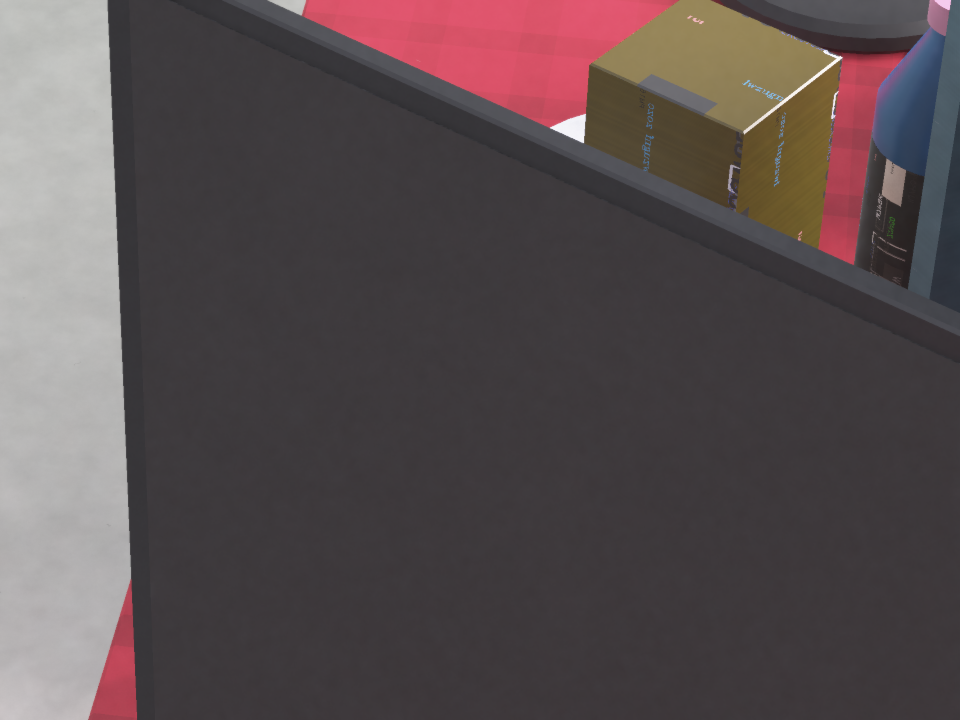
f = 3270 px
> does point (678, 225) exceed 40 cm in distance from the camera
Return a boolean.
true
> does point (820, 31) exceed 87 cm in distance from the camera
Return a boolean.
true
> does point (164, 250) exceed 50 cm in distance from the camera
Return a boolean.
true
